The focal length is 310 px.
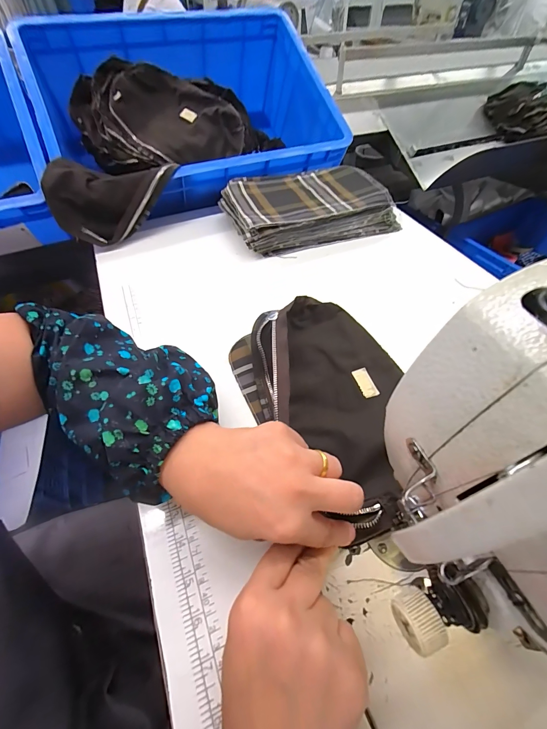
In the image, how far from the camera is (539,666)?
0.20m

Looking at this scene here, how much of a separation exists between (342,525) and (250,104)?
992 millimetres

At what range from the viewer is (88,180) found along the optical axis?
1.493ft

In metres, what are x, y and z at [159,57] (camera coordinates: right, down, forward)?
(-0.238, -0.639, 0.635)

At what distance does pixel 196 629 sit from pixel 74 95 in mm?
868

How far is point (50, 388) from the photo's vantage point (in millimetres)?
255

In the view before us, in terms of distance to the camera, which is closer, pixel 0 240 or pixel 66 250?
pixel 0 240

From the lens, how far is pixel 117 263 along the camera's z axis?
49.5 centimetres

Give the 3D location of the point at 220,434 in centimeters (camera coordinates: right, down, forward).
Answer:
(-3.9, 5.2, 22.4)

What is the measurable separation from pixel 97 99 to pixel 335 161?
0.45 meters

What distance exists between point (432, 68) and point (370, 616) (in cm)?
142.6

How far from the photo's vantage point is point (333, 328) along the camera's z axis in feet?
1.21

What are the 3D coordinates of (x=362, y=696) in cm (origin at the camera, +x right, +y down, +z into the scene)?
(4.3, 16.2, 14.9)

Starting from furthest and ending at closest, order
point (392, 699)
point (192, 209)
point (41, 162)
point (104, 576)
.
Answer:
1. point (192, 209)
2. point (41, 162)
3. point (104, 576)
4. point (392, 699)

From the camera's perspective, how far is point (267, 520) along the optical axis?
0.19 m

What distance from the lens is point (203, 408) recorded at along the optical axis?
0.24 m

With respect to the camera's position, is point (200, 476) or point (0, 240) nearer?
point (200, 476)

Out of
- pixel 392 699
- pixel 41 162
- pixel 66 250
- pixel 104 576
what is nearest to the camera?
pixel 392 699

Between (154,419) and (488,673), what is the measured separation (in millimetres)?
279

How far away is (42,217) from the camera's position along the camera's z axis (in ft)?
1.56

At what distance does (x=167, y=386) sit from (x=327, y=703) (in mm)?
198

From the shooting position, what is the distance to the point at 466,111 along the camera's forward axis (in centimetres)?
96.8

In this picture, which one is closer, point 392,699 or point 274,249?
point 392,699
